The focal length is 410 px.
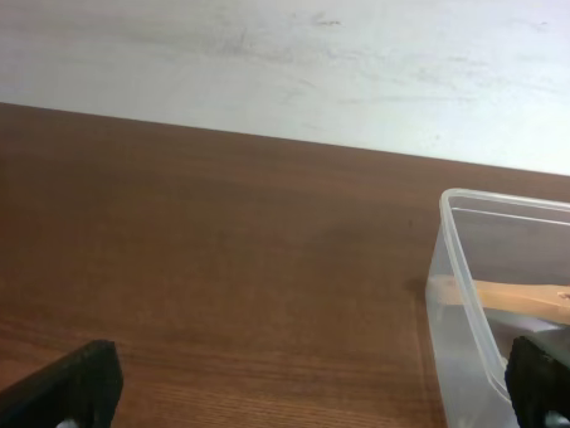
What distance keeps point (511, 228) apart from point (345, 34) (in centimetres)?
35.4

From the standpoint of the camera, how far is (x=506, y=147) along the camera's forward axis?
1.925 ft

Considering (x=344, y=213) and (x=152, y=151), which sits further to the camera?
(x=152, y=151)

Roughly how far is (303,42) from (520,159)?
36.6cm

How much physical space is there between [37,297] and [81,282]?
0.032 m

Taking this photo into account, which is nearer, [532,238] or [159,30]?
[532,238]

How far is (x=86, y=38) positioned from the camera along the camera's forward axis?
604 mm

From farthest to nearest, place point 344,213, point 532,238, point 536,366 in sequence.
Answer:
point 344,213 > point 532,238 > point 536,366

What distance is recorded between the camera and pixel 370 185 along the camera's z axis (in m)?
0.523

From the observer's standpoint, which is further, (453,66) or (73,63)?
(73,63)

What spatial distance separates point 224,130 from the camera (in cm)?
64.2

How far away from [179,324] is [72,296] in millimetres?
91

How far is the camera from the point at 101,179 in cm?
49.4

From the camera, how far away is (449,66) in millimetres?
542

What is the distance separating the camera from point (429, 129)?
1.938ft

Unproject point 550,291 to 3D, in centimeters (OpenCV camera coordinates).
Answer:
(21.6, 6.3, 31.4)

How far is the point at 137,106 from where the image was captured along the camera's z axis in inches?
25.34

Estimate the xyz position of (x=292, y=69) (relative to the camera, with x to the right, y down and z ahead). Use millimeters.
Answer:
(12, -204, 579)

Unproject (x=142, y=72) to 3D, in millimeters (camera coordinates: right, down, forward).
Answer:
(-207, -207, 615)

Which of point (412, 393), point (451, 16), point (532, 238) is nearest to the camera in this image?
point (412, 393)

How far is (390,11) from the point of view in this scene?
0.520 metres

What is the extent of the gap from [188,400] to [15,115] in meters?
0.572

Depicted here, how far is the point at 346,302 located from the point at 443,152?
0.365 meters
